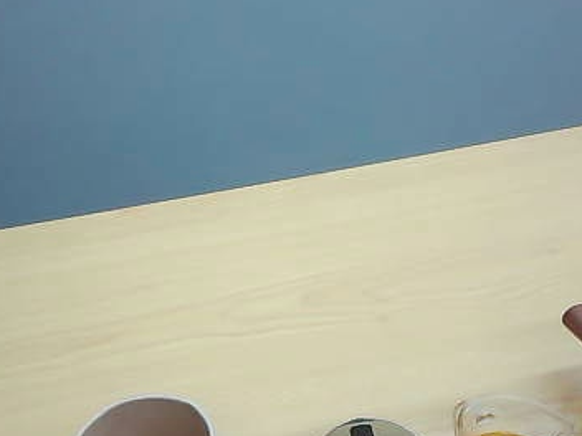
Could you estimate how far the spot at pixel (81, 182) is from the camera? 6.0 feet
How far is it from the spot at pixel (262, 359) over to the spot at pixel (2, 114)? 4.4 feet
Compute the depth of the spot at pixel (23, 93) in camera coordinates. 5.5 feet
Q: distance between the spot at pixel (50, 12) and the spot at pixel (81, 182)? 1.4 feet
